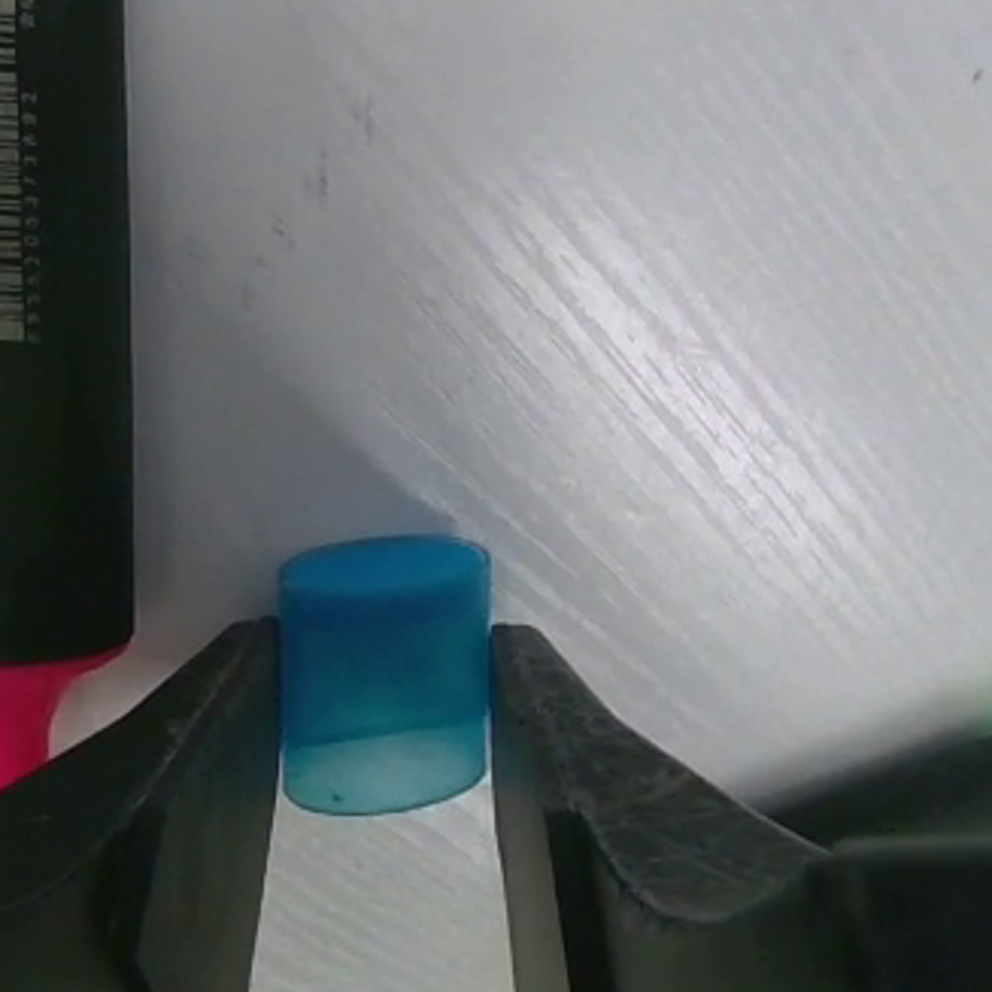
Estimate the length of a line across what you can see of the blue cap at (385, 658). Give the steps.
True span ≈ 3.4 cm
Edges: (385, 541), (385, 814)
Span in the image = 814 - 541 = 273 px
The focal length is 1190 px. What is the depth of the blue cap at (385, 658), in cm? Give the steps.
Depth = focal length · true span / span in the image = 1190 · 3.4 / 273 = 14.8 cm
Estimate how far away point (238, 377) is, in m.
0.13
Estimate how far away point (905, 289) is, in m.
0.15
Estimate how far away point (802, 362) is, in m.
0.15
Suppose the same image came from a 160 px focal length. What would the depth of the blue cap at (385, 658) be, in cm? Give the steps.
Depth = focal length · true span / span in the image = 160 · 3.4 / 273 = 2.0 cm
